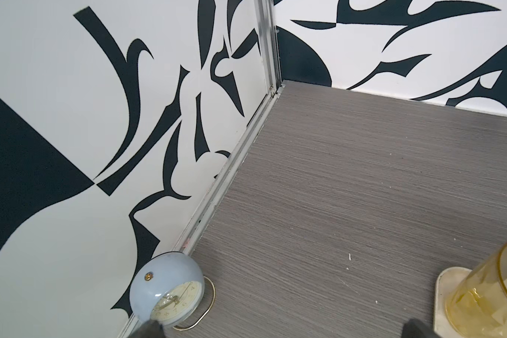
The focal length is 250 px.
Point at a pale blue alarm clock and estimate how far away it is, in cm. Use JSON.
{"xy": [168, 282], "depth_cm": 29.5}
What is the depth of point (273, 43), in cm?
57.2
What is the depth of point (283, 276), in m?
0.372
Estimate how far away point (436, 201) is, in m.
0.409
